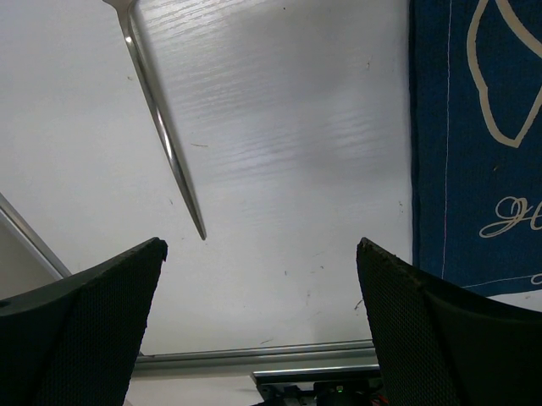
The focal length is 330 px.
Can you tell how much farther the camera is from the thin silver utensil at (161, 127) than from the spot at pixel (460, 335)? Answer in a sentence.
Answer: I'd say 147 mm.
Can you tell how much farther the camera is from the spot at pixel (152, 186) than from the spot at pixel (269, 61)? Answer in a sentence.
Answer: I'd say 59 mm.
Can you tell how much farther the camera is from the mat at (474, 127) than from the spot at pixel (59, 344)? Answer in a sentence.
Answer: I'd say 119 mm.
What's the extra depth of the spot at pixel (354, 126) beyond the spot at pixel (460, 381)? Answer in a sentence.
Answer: That's about 137 mm.
